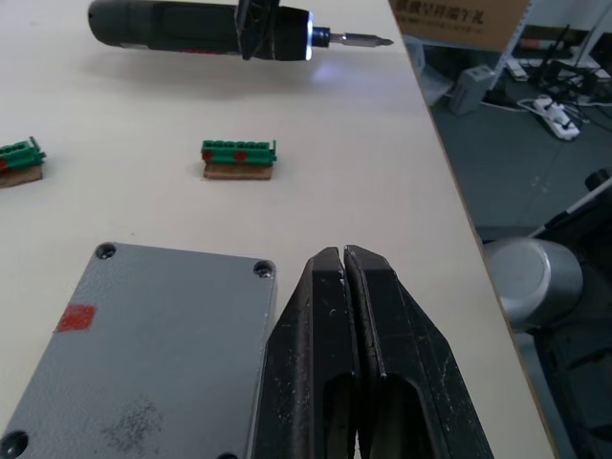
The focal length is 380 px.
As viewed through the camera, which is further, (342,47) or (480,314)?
(342,47)

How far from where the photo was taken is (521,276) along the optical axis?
0.35m

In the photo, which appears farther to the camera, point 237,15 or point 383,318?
point 237,15

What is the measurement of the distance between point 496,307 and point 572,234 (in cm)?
22.8

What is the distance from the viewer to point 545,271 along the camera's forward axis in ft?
1.11

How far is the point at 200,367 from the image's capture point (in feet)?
0.41

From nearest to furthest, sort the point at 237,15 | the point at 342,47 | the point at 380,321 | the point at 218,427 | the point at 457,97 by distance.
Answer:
the point at 380,321 → the point at 218,427 → the point at 237,15 → the point at 342,47 → the point at 457,97

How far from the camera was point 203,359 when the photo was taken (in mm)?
126

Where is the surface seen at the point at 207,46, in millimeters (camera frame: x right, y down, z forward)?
(-76, -142, 289)

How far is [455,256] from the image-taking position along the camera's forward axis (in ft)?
0.76

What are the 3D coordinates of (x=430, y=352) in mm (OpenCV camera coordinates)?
(21, 21, 62)

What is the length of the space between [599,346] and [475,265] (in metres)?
0.15

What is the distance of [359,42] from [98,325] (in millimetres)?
297

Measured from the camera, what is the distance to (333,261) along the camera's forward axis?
8.2cm

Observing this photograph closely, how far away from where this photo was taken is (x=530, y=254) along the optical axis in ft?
1.16

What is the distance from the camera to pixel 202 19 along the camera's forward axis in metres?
0.28

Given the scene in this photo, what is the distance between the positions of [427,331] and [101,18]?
1.103 ft
